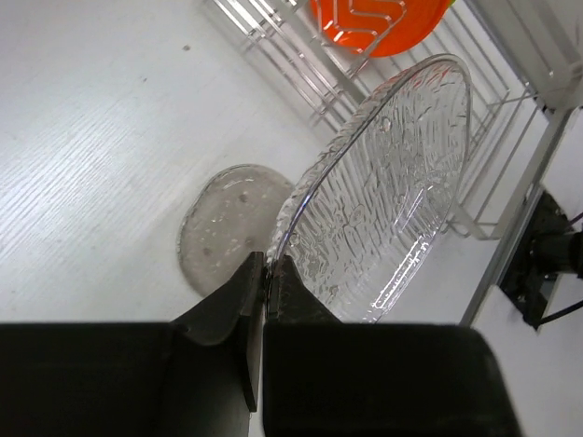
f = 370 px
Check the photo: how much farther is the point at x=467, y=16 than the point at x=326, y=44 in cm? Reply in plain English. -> by 11.3 cm
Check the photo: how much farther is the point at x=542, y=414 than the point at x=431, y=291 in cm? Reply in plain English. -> by 7.7 cm
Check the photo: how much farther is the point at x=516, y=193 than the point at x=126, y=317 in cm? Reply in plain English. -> by 11.2 cm
